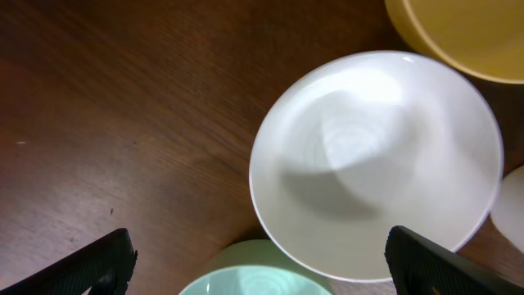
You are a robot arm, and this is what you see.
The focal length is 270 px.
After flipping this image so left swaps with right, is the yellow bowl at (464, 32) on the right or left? left
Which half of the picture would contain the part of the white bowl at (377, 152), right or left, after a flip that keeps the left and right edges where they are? right
